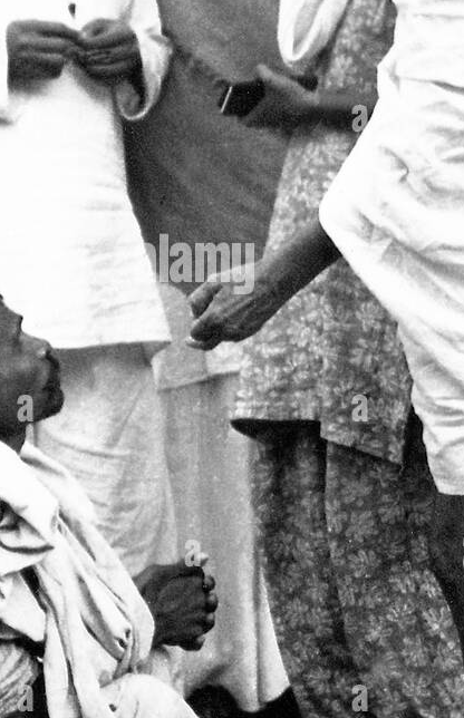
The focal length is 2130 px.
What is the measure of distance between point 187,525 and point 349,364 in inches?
30.7

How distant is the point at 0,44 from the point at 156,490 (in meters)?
1.00

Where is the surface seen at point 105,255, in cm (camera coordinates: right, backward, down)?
(-25, -417, -20)

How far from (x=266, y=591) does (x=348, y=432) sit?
0.67 m

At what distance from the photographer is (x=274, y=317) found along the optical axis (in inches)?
160

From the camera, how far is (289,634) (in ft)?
13.8

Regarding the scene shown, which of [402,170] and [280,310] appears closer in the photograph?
[402,170]

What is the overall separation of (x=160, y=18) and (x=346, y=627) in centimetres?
129

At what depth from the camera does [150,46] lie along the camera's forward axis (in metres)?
4.24

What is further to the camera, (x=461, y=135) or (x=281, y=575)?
(x=281, y=575)

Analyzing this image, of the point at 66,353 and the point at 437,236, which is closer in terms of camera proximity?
the point at 437,236

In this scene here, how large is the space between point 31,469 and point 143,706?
1.43 feet

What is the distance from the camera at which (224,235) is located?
4488 mm

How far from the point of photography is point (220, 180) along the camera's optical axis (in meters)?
4.45

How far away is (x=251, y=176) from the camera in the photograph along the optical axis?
4.48m

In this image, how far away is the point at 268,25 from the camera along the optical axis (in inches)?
173

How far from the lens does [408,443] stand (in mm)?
4006

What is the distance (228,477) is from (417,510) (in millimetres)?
664

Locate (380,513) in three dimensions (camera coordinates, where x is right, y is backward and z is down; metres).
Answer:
(0.28, -4.05, 0.29)

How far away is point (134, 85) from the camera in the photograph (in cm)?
423

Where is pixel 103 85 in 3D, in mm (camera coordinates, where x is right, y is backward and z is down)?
(-255, -4201, -542)
